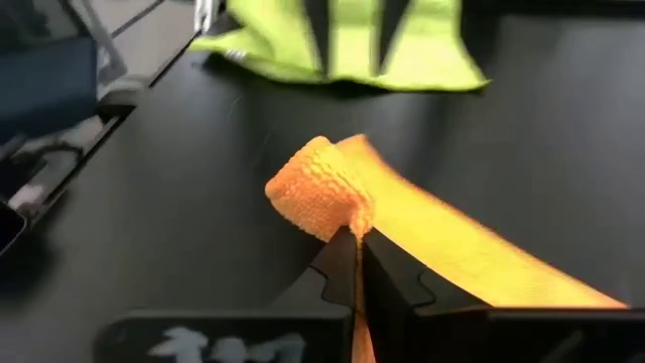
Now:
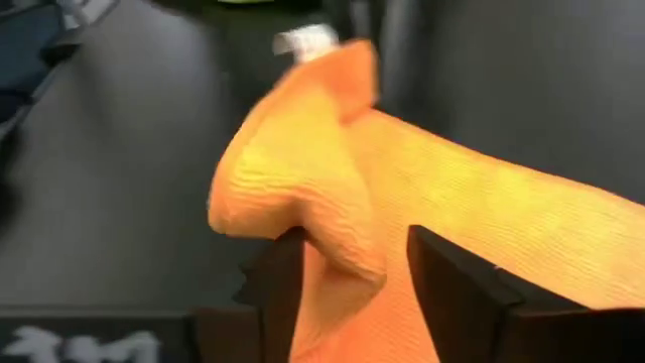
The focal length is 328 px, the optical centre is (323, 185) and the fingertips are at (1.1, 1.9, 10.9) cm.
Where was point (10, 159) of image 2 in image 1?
[54, 220]
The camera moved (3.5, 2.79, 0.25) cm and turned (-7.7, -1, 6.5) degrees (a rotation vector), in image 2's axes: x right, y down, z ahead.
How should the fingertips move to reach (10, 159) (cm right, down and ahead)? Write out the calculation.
Same point in image 1: (54, 220)
Lens distortion: small
With the camera's turn undone = (54, 220) rotated by (7.7, 1, -6.5) degrees = (69, 205)
Parallax in x = 69 - 10 = 59 px
Pixels from centre = 69 - 323 = -254 px
Depth = (focal length · move right - pixels from centre · move ahead) / parallax = (328 · 3.5 - (-254) · 0.25) / 59 = (1148 - (-63.5)) / 59 = 1211.5 / 59 = 20.5 cm
Right of the camera ≈ -19.8 cm
Down from the camera ≈ -1.6 cm
Offset = (right, down, depth) - fingertips = (-19.8, -1.6, 20.5) - (1.1, 1.9, 10.9) = (-20.9, -3.5, 9.6) cm
If I closed now, would that point be between the fingertips? no
